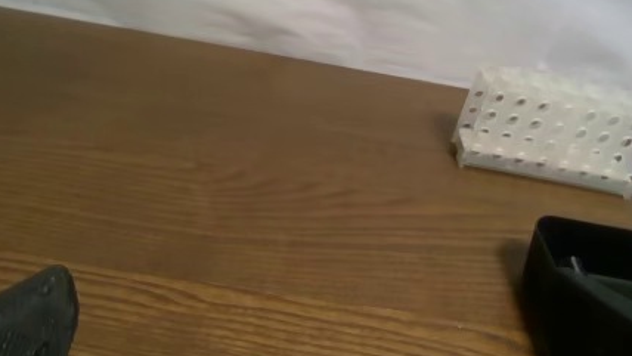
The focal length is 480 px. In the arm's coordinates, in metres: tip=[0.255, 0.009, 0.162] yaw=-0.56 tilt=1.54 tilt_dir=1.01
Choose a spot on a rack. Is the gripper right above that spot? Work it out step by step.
Rack: at (563, 130)
Going straight down, the gripper lands: below the picture
Gap right in the picture ~ 0.248 m
Gap up in the picture ~ 0.349 m
Picture right, in the arm's axes = (cos(yaw), sin(yaw)) = (cos(-0.56), sin(-0.56)) = (0.847, -0.531)
Picture up, in the arm's axes = (-sin(yaw), cos(yaw)) = (0.531, 0.847)
Move = gap right * picture right + gap up * picture up = 0.248 * (0.847, -0.531) + 0.349 * (0.531, 0.847) = (0.395, 0.164) m
Goal = tip + move = (0.255, 0.009) + (0.395, 0.164) = (0.650, 0.173) m
Length of the move = sqrt(0.395**2 + 0.164**2) = 0.428 m
Lined up (within 0.02 m)? 0.428 >= 0.02, so no
